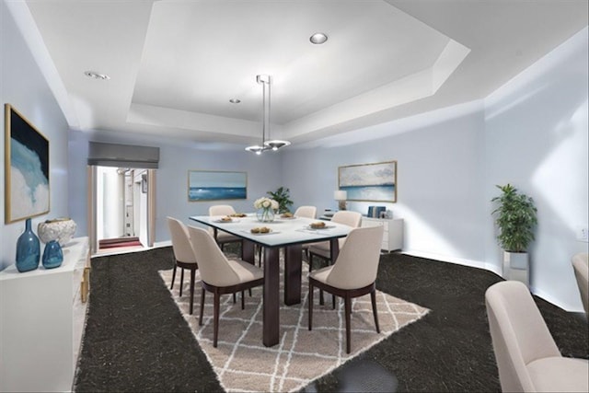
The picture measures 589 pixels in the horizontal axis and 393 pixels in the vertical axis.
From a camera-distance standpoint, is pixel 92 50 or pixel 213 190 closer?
pixel 92 50

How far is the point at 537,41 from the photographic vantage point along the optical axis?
2.25 meters

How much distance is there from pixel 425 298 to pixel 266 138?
4.45 metres

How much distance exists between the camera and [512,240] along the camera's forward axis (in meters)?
2.92

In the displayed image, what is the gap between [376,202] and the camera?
16.6ft

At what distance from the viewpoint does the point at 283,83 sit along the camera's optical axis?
12.1ft

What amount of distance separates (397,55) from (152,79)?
3091mm

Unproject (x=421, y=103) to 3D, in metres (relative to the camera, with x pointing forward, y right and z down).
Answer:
(3.67, 1.75, -1.28)

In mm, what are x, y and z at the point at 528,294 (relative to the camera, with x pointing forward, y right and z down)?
(1062, 934, 393)

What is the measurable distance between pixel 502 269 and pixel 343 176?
3.10 meters

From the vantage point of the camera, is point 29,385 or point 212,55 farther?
point 212,55

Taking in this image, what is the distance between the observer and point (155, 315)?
244cm

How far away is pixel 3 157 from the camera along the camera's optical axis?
1540 millimetres

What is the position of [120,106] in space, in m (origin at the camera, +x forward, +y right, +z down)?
(3.60, -2.36, -1.22)

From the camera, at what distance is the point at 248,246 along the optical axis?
3254 mm

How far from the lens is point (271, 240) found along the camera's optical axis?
1.98m

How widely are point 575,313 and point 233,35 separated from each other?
12.9 feet

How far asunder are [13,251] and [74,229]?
0.46m

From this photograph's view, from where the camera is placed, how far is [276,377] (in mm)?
1624

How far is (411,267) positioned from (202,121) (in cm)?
444

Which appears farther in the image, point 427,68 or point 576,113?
point 427,68

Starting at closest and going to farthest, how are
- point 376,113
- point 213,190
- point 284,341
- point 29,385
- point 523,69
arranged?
point 29,385 < point 284,341 < point 523,69 < point 376,113 < point 213,190

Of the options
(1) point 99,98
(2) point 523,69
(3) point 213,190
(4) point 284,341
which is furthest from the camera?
(3) point 213,190
